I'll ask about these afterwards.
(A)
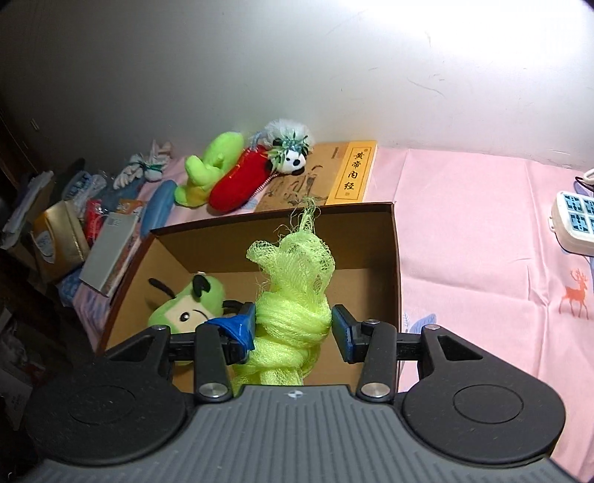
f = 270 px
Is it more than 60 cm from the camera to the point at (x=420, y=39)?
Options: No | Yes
No
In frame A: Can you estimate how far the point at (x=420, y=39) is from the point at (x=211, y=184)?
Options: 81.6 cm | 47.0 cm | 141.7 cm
47.0 cm
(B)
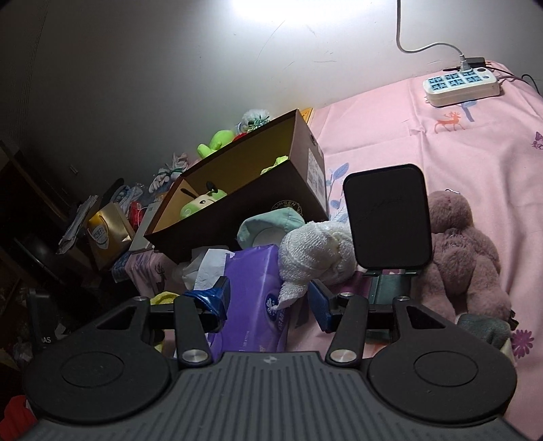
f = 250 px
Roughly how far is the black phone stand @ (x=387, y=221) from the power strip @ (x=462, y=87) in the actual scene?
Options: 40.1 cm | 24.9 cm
40.1 cm
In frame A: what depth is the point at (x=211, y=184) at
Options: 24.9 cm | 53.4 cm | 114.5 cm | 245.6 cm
53.4 cm
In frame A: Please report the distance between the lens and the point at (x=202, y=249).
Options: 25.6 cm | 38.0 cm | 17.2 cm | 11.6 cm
38.0 cm
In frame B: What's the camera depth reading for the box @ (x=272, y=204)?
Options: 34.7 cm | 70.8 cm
34.7 cm
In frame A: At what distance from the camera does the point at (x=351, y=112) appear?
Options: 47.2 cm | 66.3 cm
47.2 cm
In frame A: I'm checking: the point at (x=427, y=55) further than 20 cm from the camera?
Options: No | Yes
Yes
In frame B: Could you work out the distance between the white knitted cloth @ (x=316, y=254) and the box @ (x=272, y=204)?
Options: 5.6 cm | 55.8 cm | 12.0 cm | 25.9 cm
12.0 cm
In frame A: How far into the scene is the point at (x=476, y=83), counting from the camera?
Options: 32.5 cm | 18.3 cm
32.5 cm
